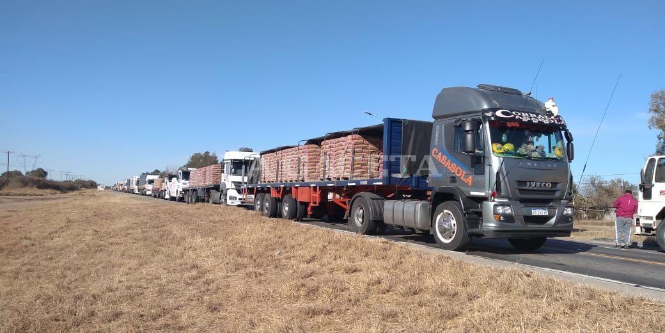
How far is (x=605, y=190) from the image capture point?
3275 cm

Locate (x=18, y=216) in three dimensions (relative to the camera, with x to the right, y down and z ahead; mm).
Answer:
(-18869, 2975, 28500)

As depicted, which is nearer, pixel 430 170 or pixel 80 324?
pixel 80 324

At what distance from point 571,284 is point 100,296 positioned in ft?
23.0

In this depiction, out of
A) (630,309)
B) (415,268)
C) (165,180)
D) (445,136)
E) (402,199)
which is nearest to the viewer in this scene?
(630,309)

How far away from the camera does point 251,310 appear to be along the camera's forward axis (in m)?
6.29

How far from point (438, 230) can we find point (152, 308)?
6.42 meters

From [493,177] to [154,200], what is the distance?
134 ft

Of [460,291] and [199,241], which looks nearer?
[460,291]

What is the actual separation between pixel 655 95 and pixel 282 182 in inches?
1116

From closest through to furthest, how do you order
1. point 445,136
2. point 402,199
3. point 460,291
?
point 460,291
point 445,136
point 402,199

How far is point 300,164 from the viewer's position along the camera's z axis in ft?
60.7

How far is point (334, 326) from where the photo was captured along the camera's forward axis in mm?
5348

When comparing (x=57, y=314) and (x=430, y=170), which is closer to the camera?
(x=57, y=314)

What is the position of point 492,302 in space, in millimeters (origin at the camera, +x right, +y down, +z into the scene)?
(1816, 1541, 5383)

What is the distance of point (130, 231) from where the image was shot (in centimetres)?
1662

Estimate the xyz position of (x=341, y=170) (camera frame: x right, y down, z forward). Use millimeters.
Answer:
(279, 114, 15344)

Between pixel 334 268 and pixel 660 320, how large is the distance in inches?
183

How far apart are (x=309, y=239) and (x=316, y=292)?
438 centimetres

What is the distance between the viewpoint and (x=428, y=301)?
5785mm

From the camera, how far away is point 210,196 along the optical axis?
3425cm

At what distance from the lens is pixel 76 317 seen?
651cm

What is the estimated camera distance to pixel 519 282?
6.09m
